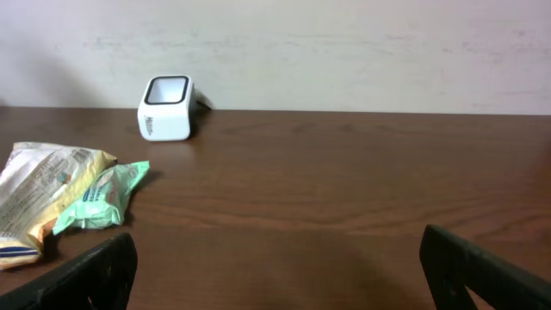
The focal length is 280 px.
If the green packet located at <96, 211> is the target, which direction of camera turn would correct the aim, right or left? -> Left.
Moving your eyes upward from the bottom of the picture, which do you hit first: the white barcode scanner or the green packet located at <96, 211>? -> The green packet.
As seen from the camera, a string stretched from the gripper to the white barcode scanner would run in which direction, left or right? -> Left.
